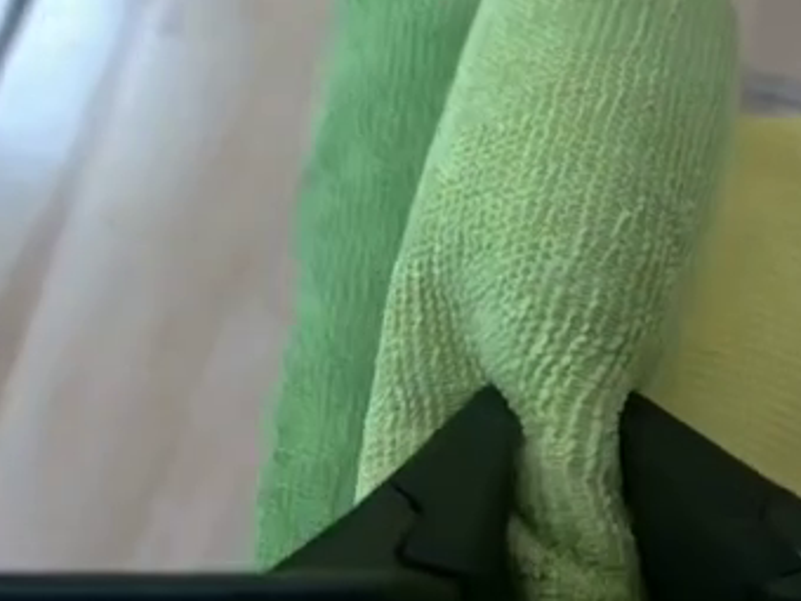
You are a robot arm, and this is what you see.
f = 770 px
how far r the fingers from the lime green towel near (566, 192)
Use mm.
About 34 mm
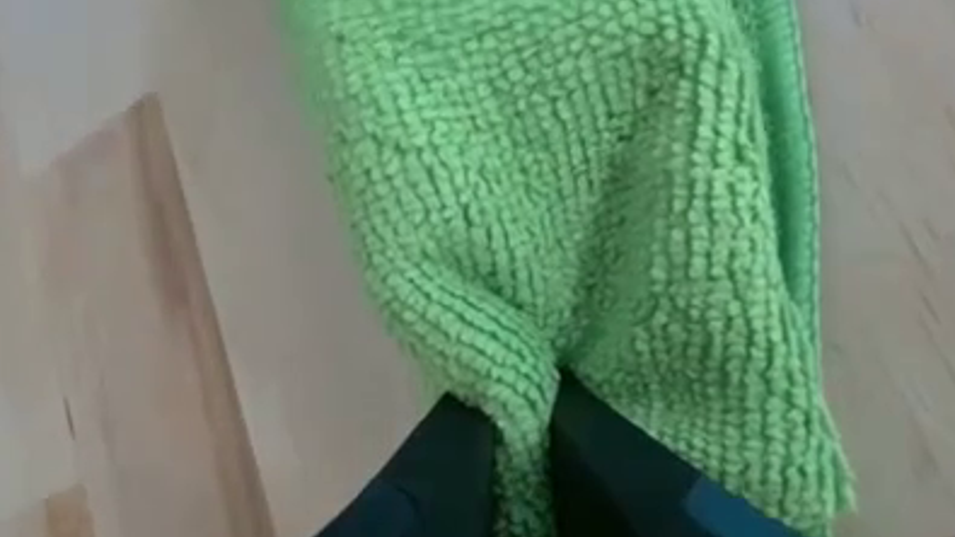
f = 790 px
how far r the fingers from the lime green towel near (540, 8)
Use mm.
About 53 mm
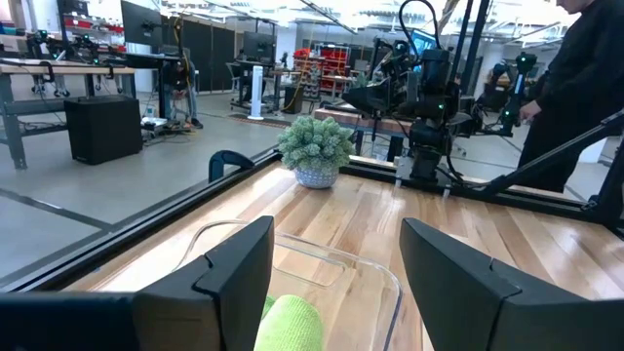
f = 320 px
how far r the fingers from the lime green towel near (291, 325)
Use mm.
About 167 mm
